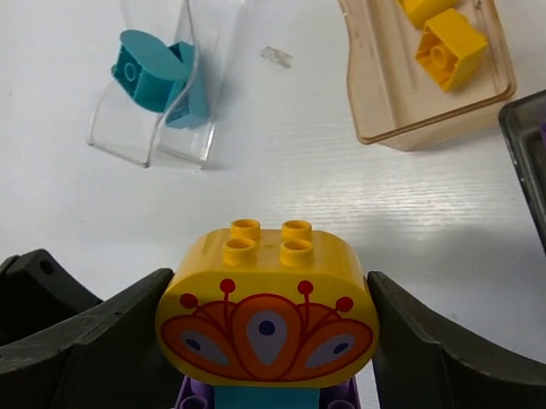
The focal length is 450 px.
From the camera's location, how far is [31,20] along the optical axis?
0.540m

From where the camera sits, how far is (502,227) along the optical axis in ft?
0.852

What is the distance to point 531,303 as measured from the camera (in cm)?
25.0

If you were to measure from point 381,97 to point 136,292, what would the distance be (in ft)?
0.765

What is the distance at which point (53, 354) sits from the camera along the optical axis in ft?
0.252

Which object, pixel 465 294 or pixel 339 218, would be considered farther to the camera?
pixel 339 218

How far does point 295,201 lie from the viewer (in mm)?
338

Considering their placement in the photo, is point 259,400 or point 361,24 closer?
point 259,400

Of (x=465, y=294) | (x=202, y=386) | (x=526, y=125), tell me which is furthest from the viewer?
(x=465, y=294)

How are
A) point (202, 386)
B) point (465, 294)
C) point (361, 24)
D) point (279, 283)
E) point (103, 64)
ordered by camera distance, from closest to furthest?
point (279, 283) < point (202, 386) < point (465, 294) < point (361, 24) < point (103, 64)

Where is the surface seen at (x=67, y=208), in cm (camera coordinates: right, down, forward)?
(-22.7, 0.5, 49.5)

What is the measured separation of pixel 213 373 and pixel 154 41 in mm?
304

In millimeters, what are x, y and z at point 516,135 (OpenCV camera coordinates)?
(122, -35, 218)

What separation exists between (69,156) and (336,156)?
12.66 inches

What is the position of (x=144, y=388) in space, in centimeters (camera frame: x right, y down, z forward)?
(-3.4, 4.8, 11.5)

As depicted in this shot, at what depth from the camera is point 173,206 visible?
407 millimetres

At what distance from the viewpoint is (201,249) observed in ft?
0.436

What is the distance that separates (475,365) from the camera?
69 mm

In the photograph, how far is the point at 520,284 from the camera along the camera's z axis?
253mm

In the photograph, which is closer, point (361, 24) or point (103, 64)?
point (361, 24)

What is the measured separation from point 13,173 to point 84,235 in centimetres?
16.3

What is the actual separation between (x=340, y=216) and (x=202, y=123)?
0.151 meters

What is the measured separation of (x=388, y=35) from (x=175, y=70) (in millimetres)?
159
